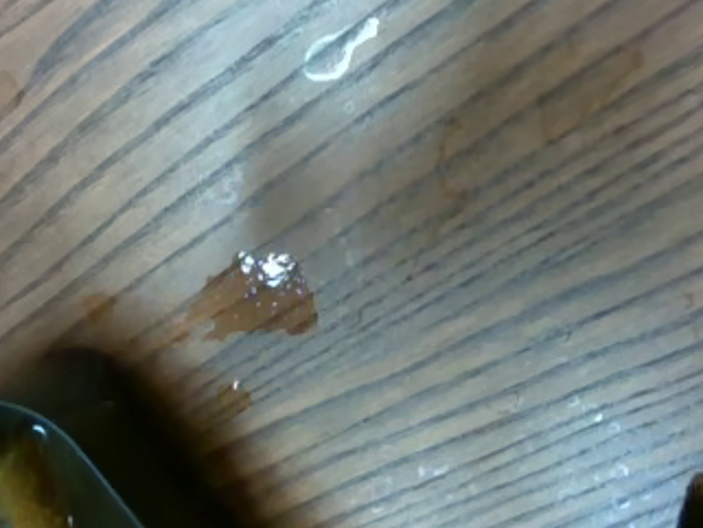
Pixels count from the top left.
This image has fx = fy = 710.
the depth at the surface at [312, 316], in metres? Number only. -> 0.195
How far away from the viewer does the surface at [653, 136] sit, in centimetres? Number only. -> 17.2
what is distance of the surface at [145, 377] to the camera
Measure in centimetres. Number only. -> 20.6
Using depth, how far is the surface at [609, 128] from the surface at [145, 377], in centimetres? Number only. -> 14.3
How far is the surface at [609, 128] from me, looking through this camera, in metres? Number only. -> 0.172
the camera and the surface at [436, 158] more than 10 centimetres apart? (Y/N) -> Y.
